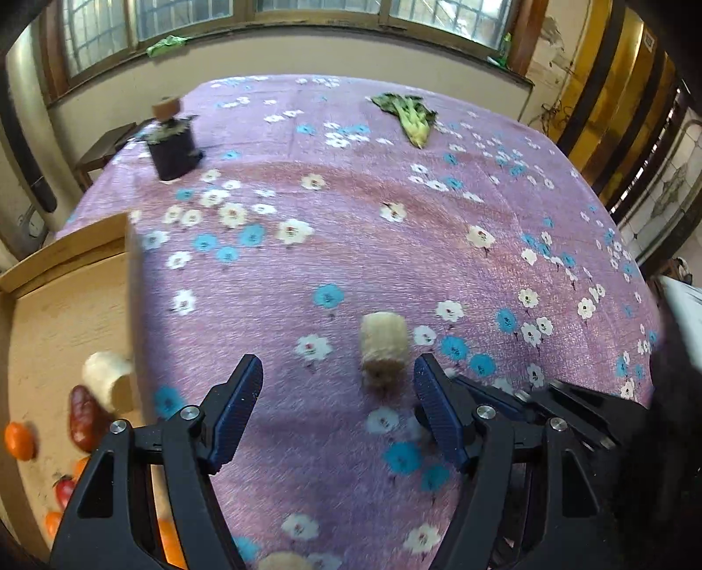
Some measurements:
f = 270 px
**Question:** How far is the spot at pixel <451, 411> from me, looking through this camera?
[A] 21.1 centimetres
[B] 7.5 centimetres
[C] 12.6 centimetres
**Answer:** [B]

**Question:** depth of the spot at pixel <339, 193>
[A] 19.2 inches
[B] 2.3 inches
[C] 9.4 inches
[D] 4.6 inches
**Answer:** [C]

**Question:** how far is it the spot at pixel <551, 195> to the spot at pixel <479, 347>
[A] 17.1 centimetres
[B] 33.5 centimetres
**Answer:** [B]

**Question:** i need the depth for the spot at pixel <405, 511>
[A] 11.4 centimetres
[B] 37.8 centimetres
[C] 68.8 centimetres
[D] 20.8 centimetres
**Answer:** [A]

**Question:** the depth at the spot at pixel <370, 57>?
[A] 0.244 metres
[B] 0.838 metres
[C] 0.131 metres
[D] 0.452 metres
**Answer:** [B]

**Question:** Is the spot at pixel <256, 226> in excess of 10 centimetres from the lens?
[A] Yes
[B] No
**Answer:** [A]

